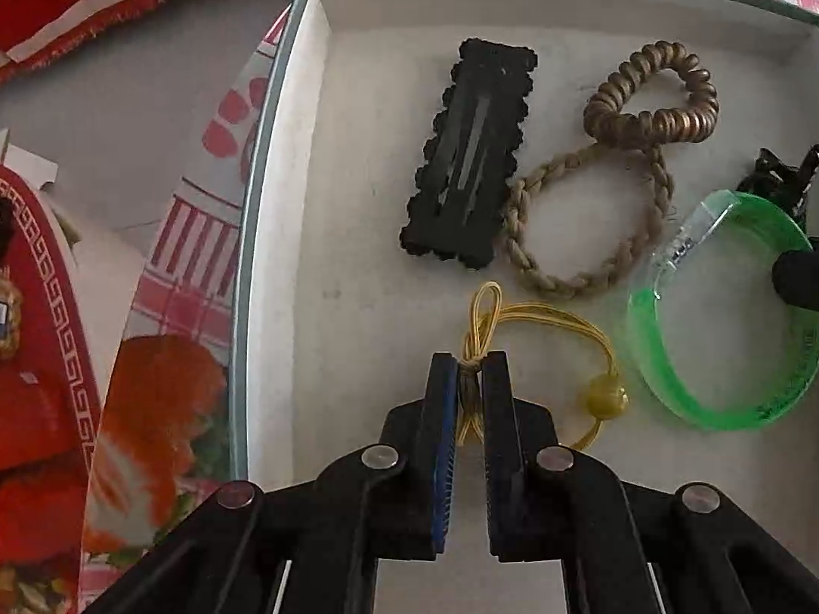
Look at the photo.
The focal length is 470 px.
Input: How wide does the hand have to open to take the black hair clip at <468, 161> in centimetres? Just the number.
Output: 2.9
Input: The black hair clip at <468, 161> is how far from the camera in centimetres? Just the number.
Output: 14.0
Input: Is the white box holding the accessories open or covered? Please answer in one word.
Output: Open
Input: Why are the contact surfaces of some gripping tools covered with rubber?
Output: Rubber increases friction, which helps the tool hold objects without slipping.
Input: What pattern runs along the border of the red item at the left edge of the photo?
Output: A Greek key pattern
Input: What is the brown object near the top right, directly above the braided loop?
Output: It is a coiled, spiral-style hair tie.
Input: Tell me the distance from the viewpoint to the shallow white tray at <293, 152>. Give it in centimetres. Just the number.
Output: 13.5
